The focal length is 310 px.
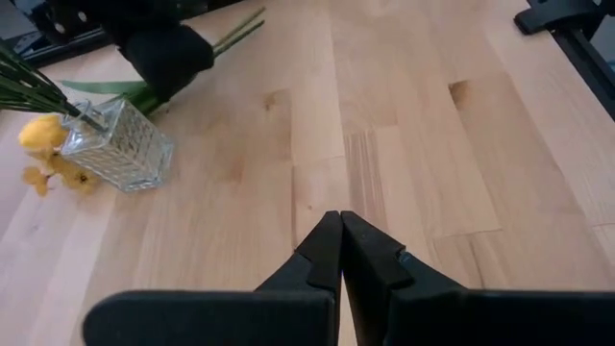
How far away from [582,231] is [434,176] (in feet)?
0.292

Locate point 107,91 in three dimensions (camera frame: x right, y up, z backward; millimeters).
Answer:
(-272, 113, -413)

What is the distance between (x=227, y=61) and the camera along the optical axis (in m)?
0.386

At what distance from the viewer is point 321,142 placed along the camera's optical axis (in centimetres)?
27.4

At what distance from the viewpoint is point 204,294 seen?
3.6 cm

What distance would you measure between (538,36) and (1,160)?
64.2 centimetres

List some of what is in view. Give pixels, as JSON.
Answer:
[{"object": "clear vase", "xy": [120, 144]}]

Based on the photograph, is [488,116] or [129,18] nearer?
[488,116]

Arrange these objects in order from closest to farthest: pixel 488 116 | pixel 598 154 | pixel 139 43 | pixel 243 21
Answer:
1. pixel 598 154
2. pixel 488 116
3. pixel 139 43
4. pixel 243 21

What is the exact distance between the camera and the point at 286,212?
0.247 meters

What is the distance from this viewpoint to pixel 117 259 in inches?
10.72

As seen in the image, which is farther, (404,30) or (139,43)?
(404,30)

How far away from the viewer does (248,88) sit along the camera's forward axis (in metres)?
0.344

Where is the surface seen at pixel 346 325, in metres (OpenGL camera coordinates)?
(0.022, -0.092, -0.192)

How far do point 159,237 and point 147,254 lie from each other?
16 millimetres

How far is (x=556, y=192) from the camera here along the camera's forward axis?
19.6 centimetres

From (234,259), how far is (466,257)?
163mm

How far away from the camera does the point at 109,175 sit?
11.10 inches
